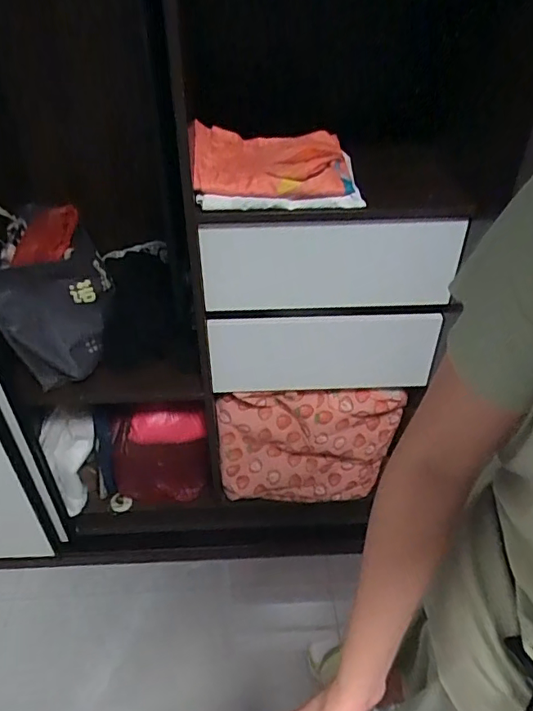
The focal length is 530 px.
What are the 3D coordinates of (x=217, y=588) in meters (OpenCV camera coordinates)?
(-0.130, 0.615, 1.399)

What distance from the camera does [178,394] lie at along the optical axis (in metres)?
1.228

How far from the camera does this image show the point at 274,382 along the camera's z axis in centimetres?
116.2

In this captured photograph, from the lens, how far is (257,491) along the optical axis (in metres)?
1.399

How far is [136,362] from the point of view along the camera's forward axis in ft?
4.027

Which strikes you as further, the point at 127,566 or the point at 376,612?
the point at 127,566

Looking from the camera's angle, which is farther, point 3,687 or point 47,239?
point 3,687

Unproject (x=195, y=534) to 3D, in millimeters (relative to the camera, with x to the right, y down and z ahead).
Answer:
(-202, 511, 1520)

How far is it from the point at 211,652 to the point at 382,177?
119.1 centimetres

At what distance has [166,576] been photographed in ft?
4.598

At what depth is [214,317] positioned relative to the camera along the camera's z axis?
1040 millimetres

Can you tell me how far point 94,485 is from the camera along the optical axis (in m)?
1.405

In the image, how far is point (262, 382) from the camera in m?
1.158

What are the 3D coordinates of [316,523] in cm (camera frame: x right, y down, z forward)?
(14.7, 49.0, 154.9)

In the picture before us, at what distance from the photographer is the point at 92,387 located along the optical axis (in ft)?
3.855

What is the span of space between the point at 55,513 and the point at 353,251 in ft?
3.273

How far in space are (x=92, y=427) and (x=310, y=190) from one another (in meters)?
0.805

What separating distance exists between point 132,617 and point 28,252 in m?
0.939

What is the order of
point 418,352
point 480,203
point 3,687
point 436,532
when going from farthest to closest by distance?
point 3,687 > point 418,352 > point 480,203 > point 436,532

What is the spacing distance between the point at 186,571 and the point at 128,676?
270 millimetres

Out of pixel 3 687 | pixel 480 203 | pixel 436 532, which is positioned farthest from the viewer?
pixel 3 687

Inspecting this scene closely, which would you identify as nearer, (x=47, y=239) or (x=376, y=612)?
(x=376, y=612)

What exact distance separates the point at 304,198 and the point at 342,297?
8.86 inches
